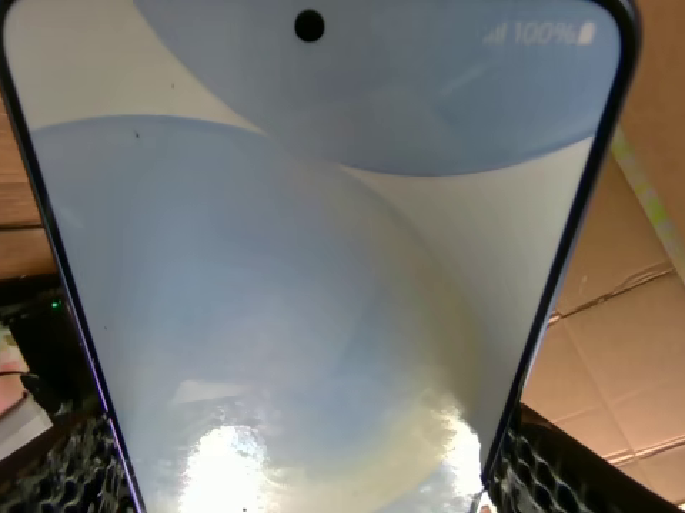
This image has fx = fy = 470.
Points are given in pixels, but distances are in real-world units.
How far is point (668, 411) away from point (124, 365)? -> Approx. 108.5 centimeters.
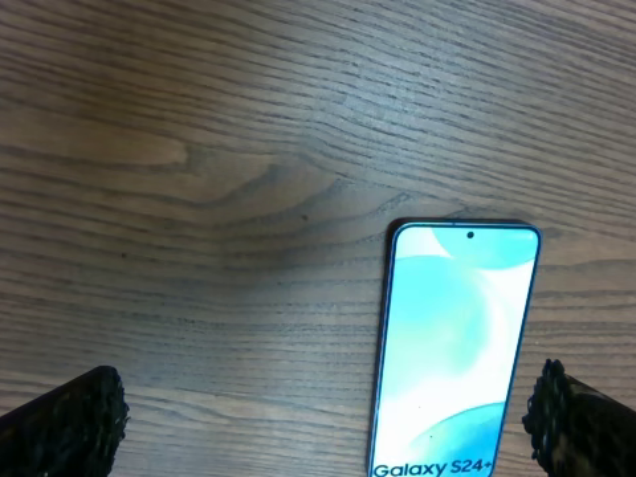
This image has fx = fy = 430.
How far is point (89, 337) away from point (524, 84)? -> Approx. 23.3 centimeters.
